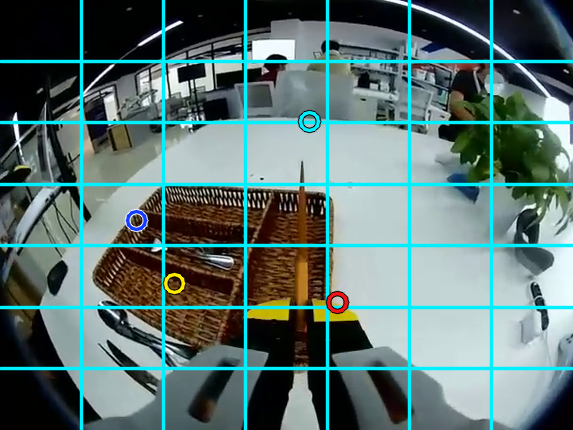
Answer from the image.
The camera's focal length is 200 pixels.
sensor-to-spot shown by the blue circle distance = 11.8in
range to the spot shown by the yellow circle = 9.6in
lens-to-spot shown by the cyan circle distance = 33.5in
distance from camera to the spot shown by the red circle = 9.0in
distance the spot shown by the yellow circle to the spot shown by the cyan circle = 33.7in
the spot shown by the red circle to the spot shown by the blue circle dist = 14.7in
